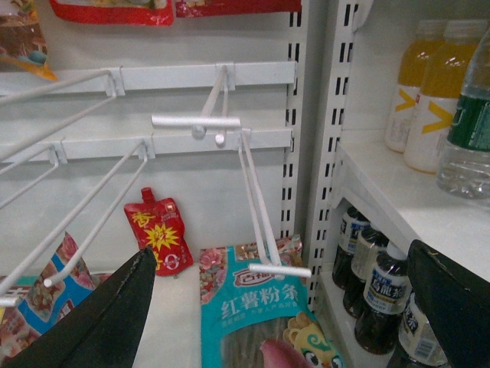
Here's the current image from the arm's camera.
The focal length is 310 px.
Q: Is the teal noodle packet near x=259, y=323 positioned less than 490mm from the arm's fingertips? Reply YES or NO.
A: YES
